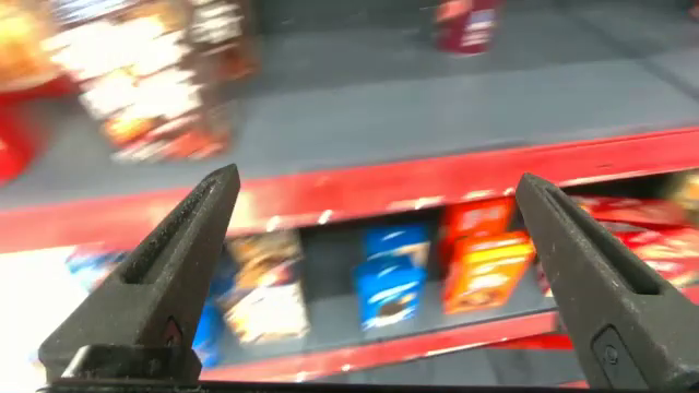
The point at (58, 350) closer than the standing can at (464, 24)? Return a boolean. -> True
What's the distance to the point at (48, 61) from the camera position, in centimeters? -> 35.8 cm.
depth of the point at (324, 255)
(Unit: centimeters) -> 68.9 cm from the camera.
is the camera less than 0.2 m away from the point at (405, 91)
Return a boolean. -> False
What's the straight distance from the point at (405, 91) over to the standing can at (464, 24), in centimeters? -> Best guess: 10.3 cm.
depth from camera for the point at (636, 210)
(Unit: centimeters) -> I'd say 63.0 cm.
